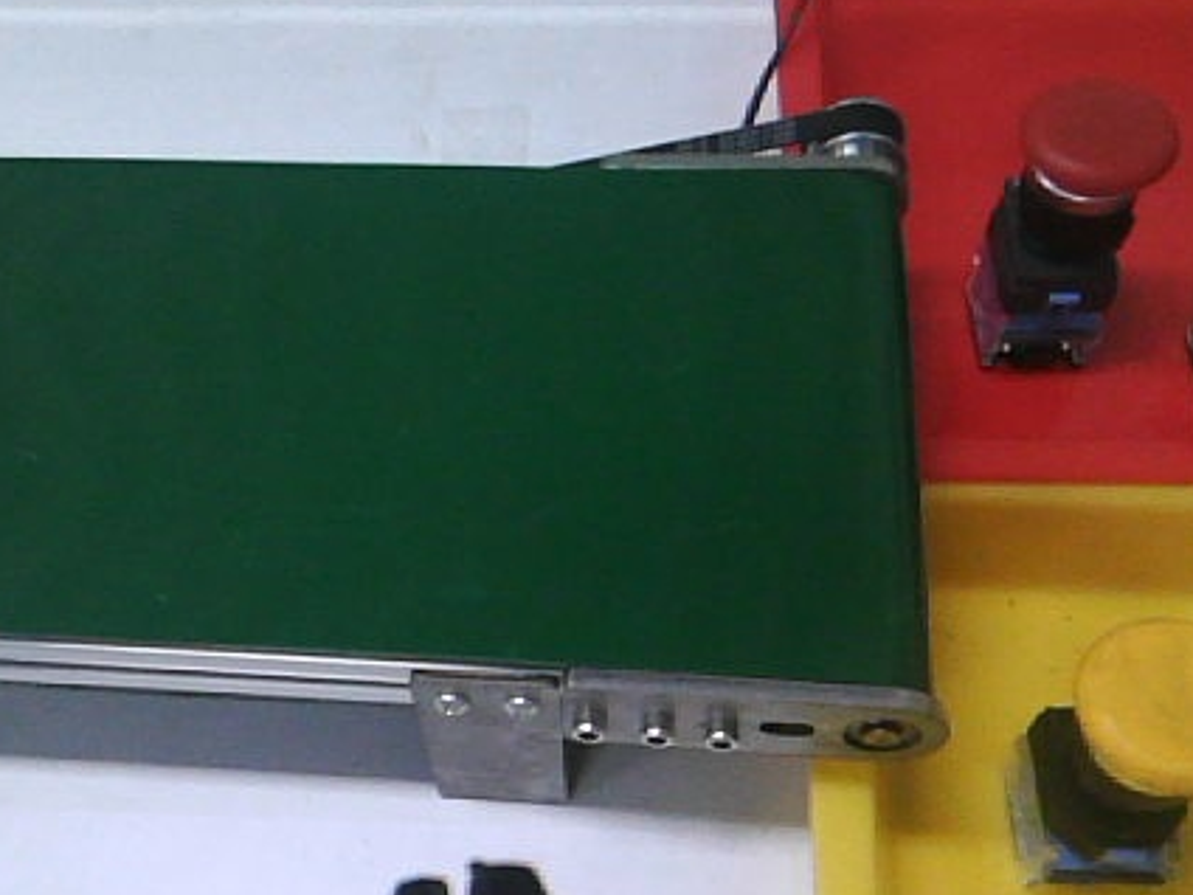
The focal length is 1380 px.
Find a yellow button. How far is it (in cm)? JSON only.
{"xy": [1180, 719], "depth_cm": 27.4}
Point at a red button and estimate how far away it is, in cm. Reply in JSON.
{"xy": [1098, 136], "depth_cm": 35.1}
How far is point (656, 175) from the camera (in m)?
0.367
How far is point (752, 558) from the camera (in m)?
0.308
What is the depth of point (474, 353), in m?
0.344
